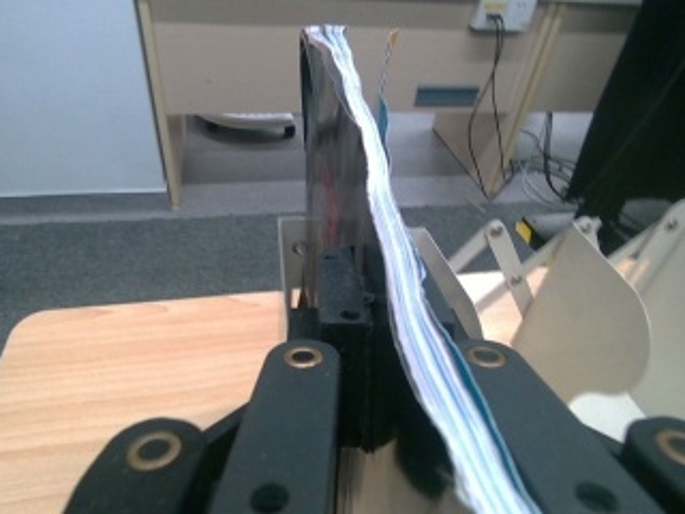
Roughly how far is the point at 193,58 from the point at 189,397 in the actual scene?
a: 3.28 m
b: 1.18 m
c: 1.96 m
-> b: 1.18 m
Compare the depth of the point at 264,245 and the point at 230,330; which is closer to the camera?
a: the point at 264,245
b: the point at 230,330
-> b: the point at 230,330
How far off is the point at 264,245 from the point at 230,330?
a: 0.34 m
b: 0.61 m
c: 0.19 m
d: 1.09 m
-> d: 1.09 m
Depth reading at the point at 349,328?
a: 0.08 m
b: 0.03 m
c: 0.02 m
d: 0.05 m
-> a: 0.08 m
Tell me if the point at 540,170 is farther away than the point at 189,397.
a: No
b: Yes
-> b: Yes
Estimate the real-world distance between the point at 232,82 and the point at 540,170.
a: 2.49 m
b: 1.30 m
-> b: 1.30 m
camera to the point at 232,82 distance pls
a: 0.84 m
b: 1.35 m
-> b: 1.35 m
